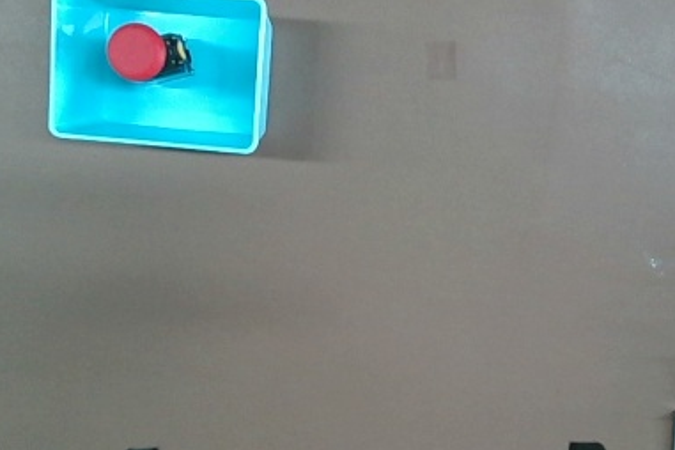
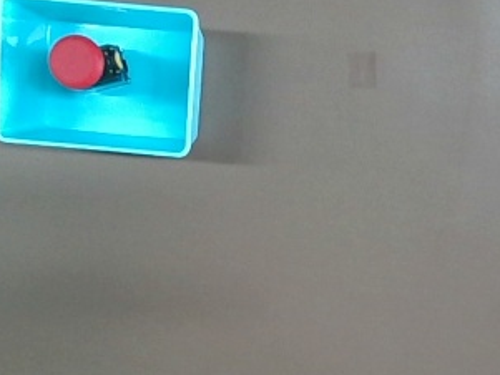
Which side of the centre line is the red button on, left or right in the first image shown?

left

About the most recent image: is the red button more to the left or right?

left

